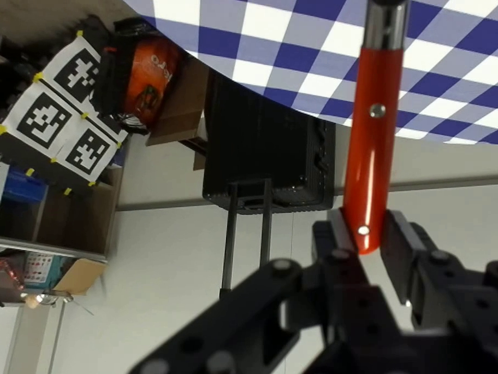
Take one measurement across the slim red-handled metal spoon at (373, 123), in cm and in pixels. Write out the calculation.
True span ≈ 1.6 cm
Edge pixels: (352, 121), (395, 126)
Span in pixels = sqrt((395 - 352)^2 + (126 - 121)^2) = 43 px
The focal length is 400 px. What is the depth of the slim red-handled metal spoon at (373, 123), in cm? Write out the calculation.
Depth = focal length * true span / span in pixels = 400 * 1.6 / 43 = 14.9 cm
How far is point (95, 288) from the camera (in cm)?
187.3
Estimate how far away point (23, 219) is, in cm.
164.7
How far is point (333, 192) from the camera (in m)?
1.420
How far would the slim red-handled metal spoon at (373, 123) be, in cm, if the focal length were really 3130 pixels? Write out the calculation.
Depth = focal length * true span / span in pixels = 3130 * 1.6 / 43 = 116.5 cm
